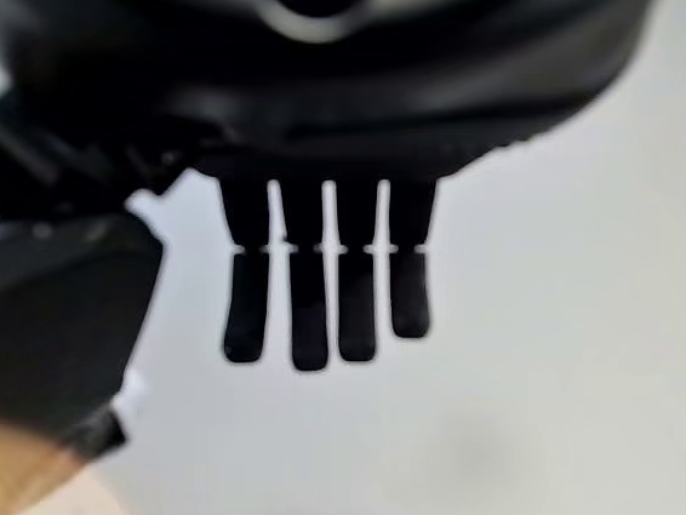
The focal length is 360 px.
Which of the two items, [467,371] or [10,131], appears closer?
[10,131]

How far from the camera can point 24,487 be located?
96 mm

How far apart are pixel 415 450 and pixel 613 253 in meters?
0.380

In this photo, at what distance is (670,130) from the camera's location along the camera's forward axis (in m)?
0.510

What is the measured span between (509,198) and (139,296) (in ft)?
1.735

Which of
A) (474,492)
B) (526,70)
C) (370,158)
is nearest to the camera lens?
(526,70)

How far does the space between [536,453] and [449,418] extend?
118 millimetres

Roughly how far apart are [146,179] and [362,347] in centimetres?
7.7

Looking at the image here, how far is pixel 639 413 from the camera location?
0.463m

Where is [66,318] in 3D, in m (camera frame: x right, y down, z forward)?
(-0.053, 0.012, 0.070)

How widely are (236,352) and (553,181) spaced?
1.775 feet

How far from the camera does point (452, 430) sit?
0.488 meters

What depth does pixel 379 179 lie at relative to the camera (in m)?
0.091

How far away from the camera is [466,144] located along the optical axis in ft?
0.218

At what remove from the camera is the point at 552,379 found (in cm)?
48.1

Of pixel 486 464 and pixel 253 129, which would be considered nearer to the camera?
pixel 253 129

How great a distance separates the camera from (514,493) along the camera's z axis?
0.470 m

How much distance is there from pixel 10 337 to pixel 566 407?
571 millimetres

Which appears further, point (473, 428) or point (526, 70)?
point (473, 428)

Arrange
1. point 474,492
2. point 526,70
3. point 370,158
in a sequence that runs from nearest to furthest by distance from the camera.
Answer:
point 526,70 → point 370,158 → point 474,492

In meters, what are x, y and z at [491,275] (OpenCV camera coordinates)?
(0.206, 0.025, 0.504)

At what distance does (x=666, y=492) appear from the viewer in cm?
44.8

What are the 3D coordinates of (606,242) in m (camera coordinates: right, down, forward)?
(0.361, -0.020, 0.496)
